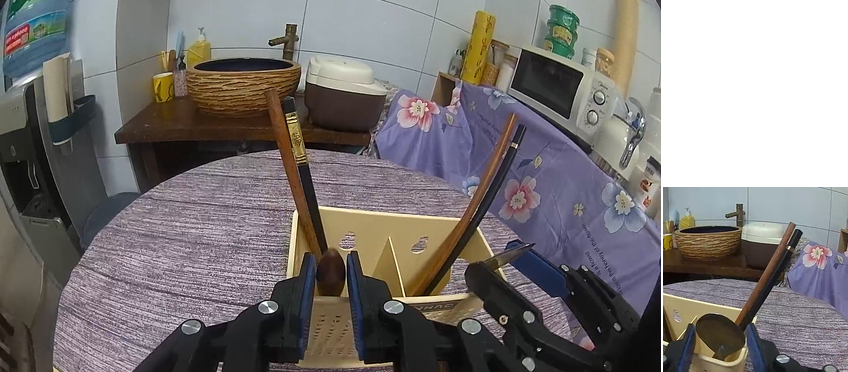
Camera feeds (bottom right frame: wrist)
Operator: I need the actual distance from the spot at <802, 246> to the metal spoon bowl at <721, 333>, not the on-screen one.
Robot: about 0.743 m
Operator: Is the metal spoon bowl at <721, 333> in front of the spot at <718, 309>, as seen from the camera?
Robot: yes
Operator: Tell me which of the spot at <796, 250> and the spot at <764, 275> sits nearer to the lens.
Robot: the spot at <764, 275>
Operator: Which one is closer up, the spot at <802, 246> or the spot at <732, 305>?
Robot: the spot at <732, 305>
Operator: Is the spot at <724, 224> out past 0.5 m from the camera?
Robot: yes
